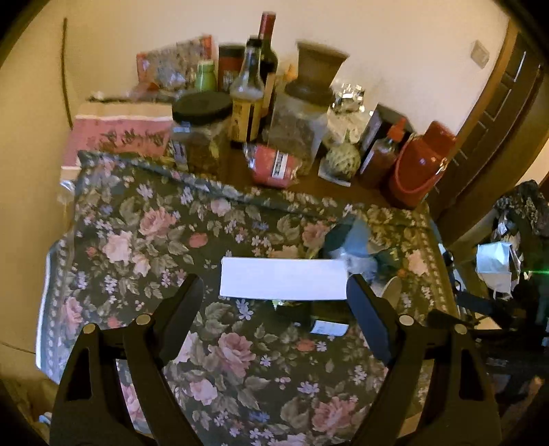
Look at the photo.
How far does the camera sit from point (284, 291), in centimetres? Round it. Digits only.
23
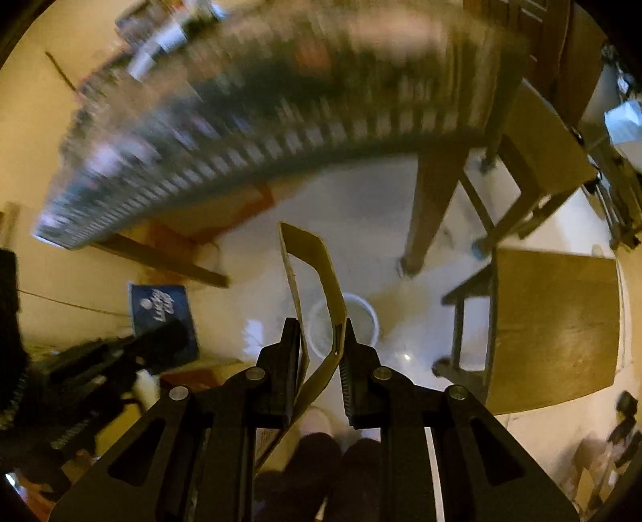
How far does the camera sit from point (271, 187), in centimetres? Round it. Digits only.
94
